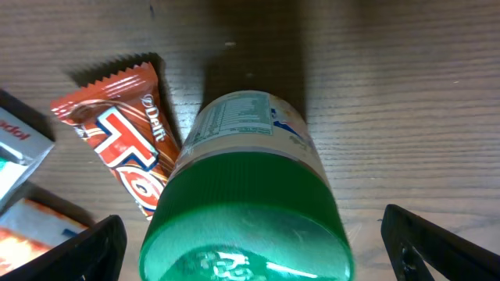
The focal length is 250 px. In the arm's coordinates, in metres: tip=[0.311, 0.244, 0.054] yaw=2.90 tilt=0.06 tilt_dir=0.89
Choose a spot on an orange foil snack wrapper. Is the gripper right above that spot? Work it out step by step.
Orange foil snack wrapper: pixel (112, 112)
Spot straight below the gripper: (250, 147)
Offset right in the picture ≈ -0.065 m
Offset up in the picture ≈ 0.030 m
Picture right, in the arm's axes = (cos(yaw), sin(yaw)) = (cos(2.90), sin(2.90)) = (-0.971, 0.239)
Picture up, in the arm's axes = (-sin(yaw), cos(yaw)) = (-0.239, -0.971)
Move = offset right * picture right + offset up * picture up = -0.065 * (-0.971, 0.239) + 0.030 * (-0.239, -0.971) = (0.056, -0.045) m
Goal = tip + move = (0.311, 0.244) + (0.056, -0.045) = (0.367, 0.199) m
Distance to move = sqrt(0.056^2 + (-0.045)^2) = 0.072 m
Lined up (within 0.02 m)? 0.072 >= 0.02, so no
